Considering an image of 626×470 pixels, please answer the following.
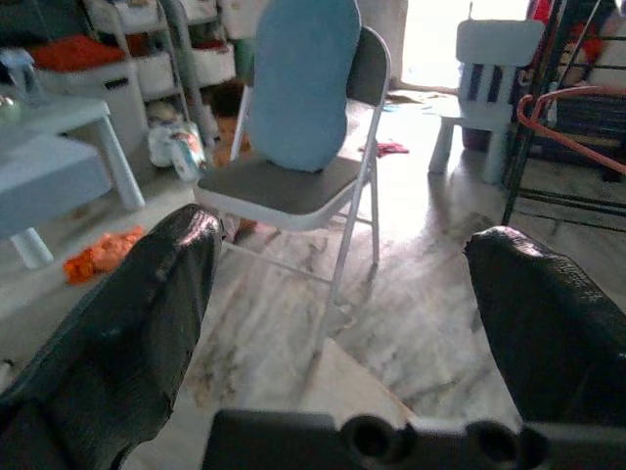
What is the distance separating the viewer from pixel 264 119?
37.97 inches

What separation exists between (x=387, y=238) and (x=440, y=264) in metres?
0.200

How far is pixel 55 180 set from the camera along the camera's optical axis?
35.6cm

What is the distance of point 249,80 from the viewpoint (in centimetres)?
100.6

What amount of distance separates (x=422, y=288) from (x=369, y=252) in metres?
0.217

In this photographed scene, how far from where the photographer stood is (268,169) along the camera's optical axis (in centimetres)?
96.5

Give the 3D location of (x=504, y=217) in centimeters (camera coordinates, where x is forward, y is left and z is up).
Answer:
(94.5, -45.5, 3.2)

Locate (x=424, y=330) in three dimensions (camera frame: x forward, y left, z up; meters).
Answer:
(1.027, -0.288, -0.257)

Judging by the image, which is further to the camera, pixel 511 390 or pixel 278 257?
pixel 278 257

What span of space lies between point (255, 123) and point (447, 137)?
97.0 centimetres

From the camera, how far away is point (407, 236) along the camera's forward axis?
1.352 metres

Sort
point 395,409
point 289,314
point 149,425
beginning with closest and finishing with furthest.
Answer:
point 149,425, point 395,409, point 289,314

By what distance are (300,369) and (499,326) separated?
36.15 inches

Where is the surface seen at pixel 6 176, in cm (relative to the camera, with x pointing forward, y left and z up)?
(34.6, 26.9, 4.8)

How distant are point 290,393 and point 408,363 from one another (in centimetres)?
28.6

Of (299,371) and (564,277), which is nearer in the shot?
(564,277)

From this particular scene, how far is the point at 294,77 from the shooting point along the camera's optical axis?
0.911m

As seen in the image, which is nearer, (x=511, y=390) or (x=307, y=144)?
(x=511, y=390)

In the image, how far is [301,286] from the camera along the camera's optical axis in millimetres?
1171

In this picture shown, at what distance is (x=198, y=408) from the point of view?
0.895m

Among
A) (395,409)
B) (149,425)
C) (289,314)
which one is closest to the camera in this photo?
(149,425)

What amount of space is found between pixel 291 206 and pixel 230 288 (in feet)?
1.479

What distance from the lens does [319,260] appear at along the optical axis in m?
1.260
